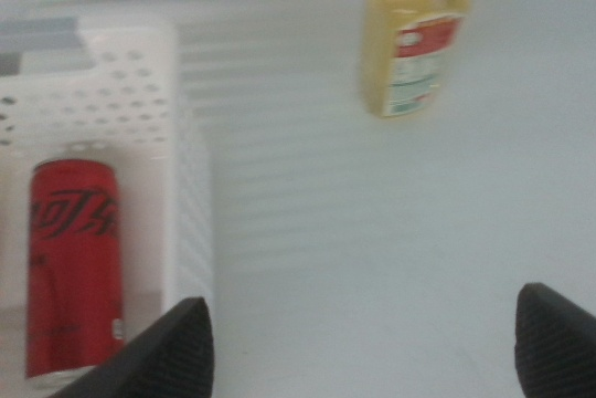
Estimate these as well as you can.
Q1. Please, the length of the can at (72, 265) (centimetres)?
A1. close to 13.3 centimetres

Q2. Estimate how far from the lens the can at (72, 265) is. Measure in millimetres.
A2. That's 304 millimetres.

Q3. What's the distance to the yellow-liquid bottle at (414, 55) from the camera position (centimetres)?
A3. Depth: 34.4 centimetres.

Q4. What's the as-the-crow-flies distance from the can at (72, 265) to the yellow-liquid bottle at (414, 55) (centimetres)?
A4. Estimated: 25.6 centimetres.

